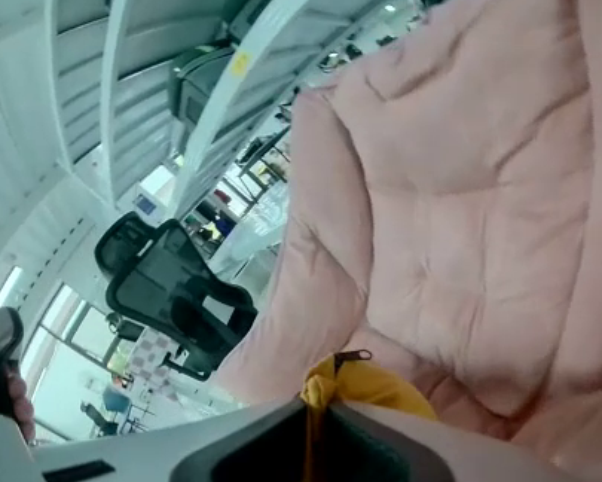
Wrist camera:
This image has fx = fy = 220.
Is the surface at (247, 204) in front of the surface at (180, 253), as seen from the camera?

Nope.

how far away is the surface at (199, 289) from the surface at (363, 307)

About 84.7 cm.

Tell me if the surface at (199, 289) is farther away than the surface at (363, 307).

Yep.

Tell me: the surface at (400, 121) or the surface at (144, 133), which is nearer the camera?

The surface at (400, 121).

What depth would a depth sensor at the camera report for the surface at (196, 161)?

About 72.5 cm.

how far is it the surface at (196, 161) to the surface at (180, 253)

About 49.0 cm.

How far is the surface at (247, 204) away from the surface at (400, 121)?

About 558.5 cm.

